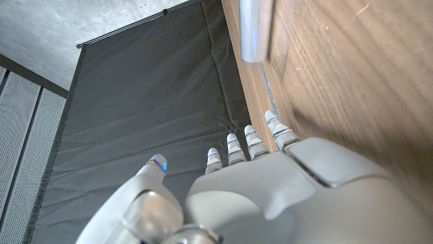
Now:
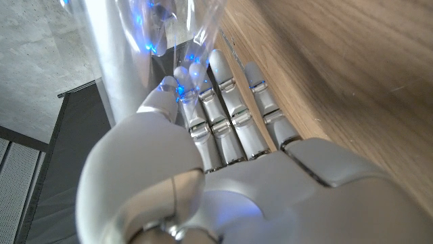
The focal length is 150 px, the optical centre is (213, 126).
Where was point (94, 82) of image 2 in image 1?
[109, 35]
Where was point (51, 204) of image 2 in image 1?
[72, 141]
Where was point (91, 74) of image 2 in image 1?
[106, 26]
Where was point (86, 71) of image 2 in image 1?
[101, 23]
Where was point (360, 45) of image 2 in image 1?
out of view
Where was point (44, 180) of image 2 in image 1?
[67, 121]
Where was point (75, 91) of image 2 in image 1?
[91, 43]
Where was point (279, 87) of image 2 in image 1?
[272, 36]
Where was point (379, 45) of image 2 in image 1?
out of view
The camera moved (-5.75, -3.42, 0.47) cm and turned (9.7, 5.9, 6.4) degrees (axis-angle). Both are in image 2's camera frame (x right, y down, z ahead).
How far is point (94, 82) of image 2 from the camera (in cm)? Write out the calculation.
Same point in image 1: (109, 35)
Lens distortion: small, but non-square pixels can throw off triangulation
Depth ≈ 91.8 cm
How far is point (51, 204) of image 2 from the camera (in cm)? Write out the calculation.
Same point in image 1: (72, 141)
Lens distortion: small, but non-square pixels can throw off triangulation
Depth ≈ 57.8 cm
